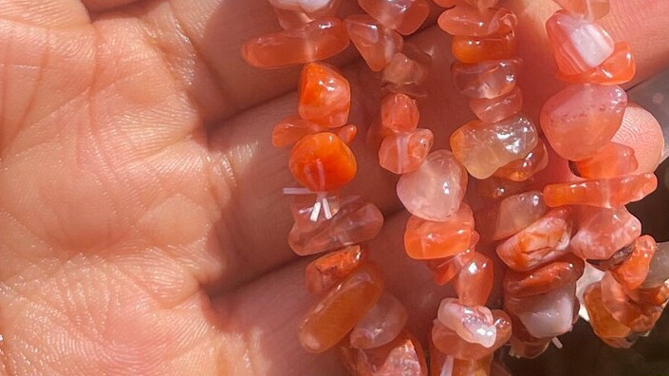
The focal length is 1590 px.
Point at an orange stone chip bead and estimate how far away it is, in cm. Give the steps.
Position in the image: (333, 225)
Edge pixels: (289, 235), (381, 215)
Apparent span = sqrt((381 - 289)**2 + (235 - 215)**2) = 94 px
True span ~ 1.1 cm
Depth = focal length * true span / apparent span = 1590 * 1.1 / 94 = 18.6 cm
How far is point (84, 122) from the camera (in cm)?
19.2
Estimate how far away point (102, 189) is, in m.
0.191
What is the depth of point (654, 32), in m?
0.196
